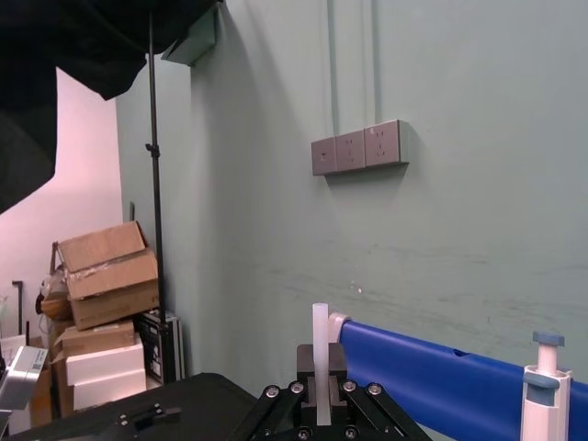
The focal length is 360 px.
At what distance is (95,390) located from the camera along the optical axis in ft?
5.010

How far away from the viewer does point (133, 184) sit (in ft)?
7.294

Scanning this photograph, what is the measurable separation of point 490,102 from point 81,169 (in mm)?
2399

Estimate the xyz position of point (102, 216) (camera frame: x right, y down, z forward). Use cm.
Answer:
(-128.7, -6.6, 237.2)

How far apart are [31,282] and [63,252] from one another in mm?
824

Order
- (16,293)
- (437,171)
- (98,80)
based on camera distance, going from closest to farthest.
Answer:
(437,171) → (98,80) → (16,293)

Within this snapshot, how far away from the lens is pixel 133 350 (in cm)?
160.4

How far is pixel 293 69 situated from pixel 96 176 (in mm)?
1869

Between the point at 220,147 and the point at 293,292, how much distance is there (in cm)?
62.4

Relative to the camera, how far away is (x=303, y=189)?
39.76 inches

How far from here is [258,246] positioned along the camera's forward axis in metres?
1.200

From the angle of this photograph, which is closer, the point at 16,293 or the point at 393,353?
the point at 393,353

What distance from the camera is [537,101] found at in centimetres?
57.0

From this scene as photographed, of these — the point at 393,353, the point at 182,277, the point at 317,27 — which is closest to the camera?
the point at 393,353

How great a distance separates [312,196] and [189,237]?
829 millimetres

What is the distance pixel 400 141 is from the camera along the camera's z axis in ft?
2.379

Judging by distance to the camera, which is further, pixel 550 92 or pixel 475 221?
pixel 475 221

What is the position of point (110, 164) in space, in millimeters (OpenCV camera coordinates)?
(-1241, -408, 2390)

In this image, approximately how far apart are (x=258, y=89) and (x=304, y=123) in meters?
0.258

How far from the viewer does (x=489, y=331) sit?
64.9 centimetres

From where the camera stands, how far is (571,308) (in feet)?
1.816

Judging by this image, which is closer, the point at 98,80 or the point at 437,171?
the point at 437,171

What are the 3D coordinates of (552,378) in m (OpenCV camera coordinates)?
(0.166, 0.099, 0.233)
